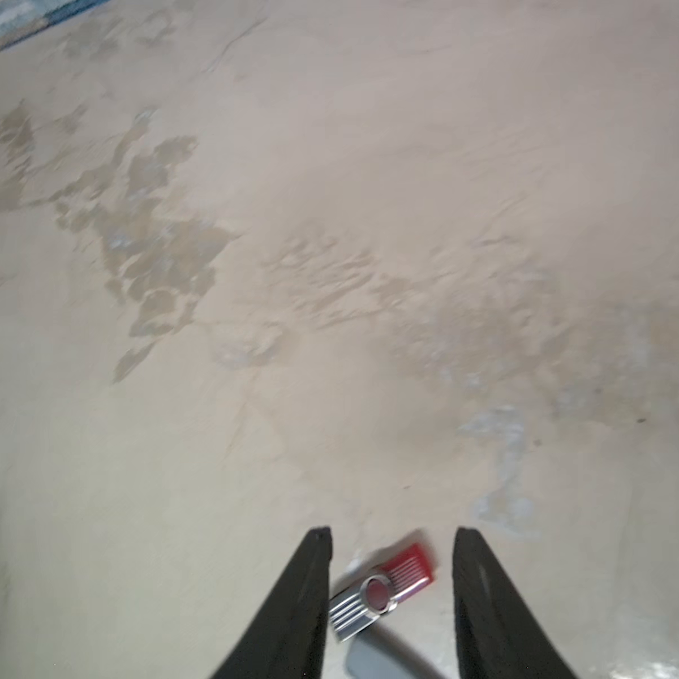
**Question:** Which way in the onboard image, up or down, gets the tool pointing at the red drive @ column 387, row 584?
**Answer:** Down.

**Question:** how far forward must the claw go to be level with the red drive @ column 387, row 584
(Unit: cm) No need to be exact. Don't use digits.
**Answer:** Five centimetres.

**Question:** Question for the scene: gripper goes 7.5 centimetres ahead in its facing direction — is the grey drive @ column 384, row 657 still beyond it? Answer yes or no.
**Answer:** No.

**Question:** wrist view, fingers at the grey drive @ column 384, row 657, up or down?
**Answer:** Down.

